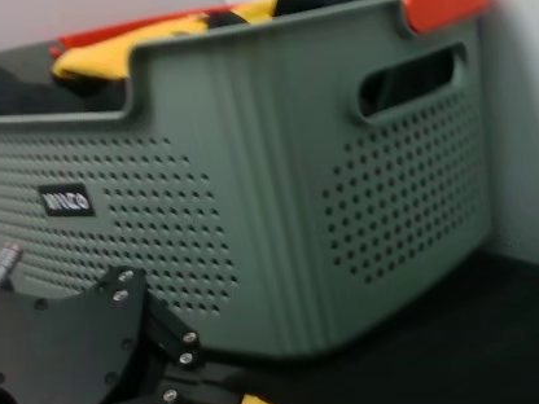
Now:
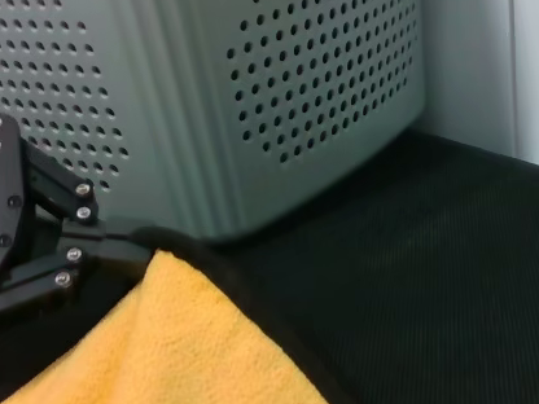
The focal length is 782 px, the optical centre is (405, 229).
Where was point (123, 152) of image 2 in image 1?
[233, 279]
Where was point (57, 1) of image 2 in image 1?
[185, 158]
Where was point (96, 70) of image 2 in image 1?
[214, 212]
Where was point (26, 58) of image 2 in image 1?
[155, 204]
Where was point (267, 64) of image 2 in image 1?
[355, 200]
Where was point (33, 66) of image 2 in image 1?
[160, 211]
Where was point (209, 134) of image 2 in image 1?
[306, 262]
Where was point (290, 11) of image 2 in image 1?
[375, 155]
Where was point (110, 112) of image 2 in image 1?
[224, 246]
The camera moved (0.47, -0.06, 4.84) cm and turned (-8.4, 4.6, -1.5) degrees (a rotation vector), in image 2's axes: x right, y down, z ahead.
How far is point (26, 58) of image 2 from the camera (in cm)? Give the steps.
Match in image 1: (155, 204)
Lens distortion: too large to triangulate
Depth by eye ~ 36.9 cm
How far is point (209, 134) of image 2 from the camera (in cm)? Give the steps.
Match in image 1: (306, 262)
Lens distortion: small
Corrected for the turn = (306, 262) rotated by (8.4, -4.6, 1.5) degrees = (241, 143)
Shift in x = 241 - 209 = 32 px
Pixels from centre = 241 - 405 = -164 px
Depth = (focal length * move right - pixels from centre * move ahead) / shift = (782 * 0.47 - (-164) * 4.84) / 32 = (367.54 - (-793.76)) / 32 = 1161.3 / 32 = 36.3 cm
